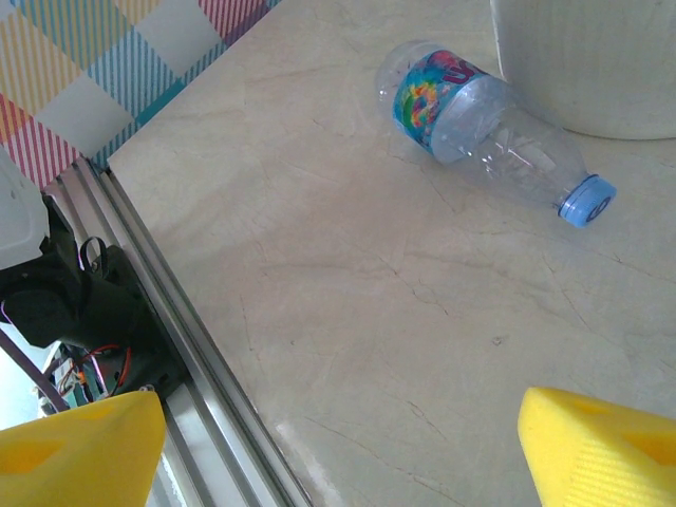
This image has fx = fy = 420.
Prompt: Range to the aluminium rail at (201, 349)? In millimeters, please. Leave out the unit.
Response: 362

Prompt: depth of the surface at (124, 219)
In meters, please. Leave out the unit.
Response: 0.487

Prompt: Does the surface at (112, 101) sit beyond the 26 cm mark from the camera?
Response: Yes.

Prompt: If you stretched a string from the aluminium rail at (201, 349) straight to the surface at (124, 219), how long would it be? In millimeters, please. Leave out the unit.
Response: 220

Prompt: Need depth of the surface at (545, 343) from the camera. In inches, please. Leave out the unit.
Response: 10.3

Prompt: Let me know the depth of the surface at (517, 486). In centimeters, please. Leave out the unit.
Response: 23.4

